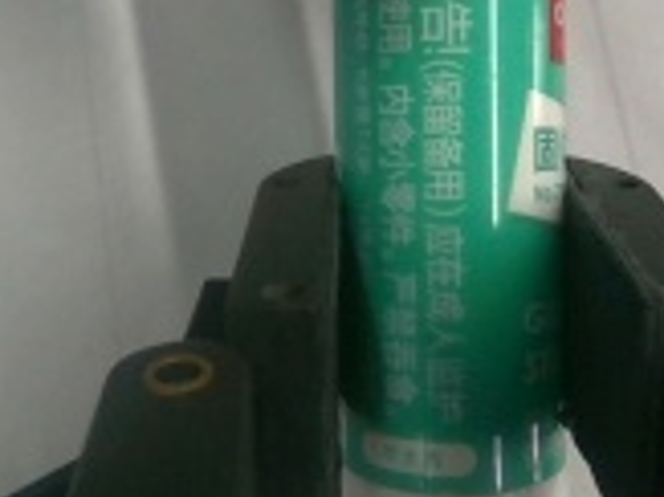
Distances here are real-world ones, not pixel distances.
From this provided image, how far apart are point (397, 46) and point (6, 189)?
0.222ft

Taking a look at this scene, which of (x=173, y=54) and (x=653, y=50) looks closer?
(x=173, y=54)

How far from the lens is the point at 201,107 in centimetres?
13.3

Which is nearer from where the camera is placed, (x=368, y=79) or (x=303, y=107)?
(x=368, y=79)

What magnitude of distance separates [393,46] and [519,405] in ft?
0.112

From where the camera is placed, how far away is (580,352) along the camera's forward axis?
80 mm

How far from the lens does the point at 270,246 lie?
7.5 centimetres

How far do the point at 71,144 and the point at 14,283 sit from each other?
0.81 inches

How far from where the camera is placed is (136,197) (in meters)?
0.127

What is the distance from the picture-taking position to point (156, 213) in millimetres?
128

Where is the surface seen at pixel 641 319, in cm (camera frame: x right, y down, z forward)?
(2.4, 0.5, 6.7)

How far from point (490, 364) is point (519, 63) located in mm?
27

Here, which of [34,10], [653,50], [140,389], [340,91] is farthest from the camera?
[653,50]

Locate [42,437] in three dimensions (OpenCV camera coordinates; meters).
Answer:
(-0.038, 0.024, 0.119)

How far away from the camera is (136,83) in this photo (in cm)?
13.0

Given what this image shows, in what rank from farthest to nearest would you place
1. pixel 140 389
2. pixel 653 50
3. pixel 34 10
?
pixel 653 50, pixel 34 10, pixel 140 389

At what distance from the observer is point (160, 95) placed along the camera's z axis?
131 mm

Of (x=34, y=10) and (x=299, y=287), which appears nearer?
(x=299, y=287)

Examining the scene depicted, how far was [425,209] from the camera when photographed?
78mm

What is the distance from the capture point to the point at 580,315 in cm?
7.9

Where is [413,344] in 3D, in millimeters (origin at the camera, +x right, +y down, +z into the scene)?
(7, 8, 80)

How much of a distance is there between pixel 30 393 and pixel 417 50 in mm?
73

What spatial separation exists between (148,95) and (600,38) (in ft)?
0.273
